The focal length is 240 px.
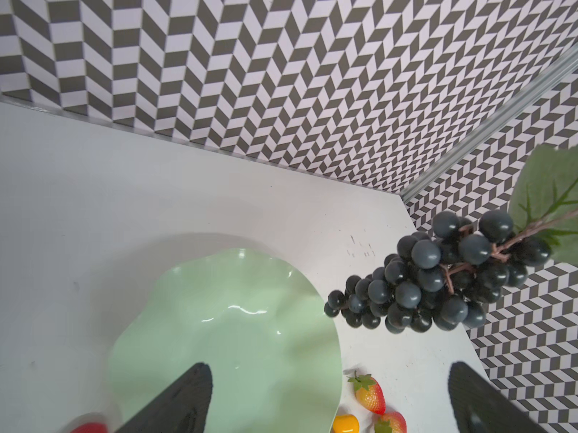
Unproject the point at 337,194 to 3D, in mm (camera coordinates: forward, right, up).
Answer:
(577, 122, 48)

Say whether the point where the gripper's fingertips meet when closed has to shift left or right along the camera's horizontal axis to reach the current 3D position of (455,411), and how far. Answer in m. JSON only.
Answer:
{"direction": "right", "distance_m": 0.052}

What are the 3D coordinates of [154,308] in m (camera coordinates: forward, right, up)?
(0.225, -0.117, -0.077)

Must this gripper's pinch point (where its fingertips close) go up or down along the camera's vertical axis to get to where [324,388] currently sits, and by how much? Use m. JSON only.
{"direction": "down", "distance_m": 0.131}

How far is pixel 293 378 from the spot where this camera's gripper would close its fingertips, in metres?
0.234

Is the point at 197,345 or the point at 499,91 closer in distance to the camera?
the point at 197,345

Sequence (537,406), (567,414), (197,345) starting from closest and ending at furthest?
(197,345)
(567,414)
(537,406)

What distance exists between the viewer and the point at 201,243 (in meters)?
0.338

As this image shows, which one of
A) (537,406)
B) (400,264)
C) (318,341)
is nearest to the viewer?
(400,264)

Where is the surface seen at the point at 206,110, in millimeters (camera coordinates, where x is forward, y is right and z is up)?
(407, -126, 156)

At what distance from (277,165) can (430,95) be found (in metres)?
0.353

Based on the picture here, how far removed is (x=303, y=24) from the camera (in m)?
0.345

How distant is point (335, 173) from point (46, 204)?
50.7 centimetres

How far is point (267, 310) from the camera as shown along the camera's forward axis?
316 millimetres

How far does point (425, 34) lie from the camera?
0.391 m

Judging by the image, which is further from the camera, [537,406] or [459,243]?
[537,406]

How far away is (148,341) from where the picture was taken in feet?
0.711

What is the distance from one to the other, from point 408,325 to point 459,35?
1.615ft

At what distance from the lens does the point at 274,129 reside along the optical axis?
46.8cm

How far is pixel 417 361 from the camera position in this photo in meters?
0.427

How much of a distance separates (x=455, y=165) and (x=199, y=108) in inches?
26.59

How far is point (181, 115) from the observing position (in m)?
0.402

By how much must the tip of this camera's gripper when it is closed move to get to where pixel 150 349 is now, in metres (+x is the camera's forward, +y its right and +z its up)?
(0.127, -0.129, -0.053)

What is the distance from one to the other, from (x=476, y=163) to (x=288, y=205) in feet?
1.808

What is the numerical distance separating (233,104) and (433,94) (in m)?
0.410

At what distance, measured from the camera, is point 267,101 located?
1.384 feet

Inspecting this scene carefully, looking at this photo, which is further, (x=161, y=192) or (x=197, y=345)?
(x=161, y=192)
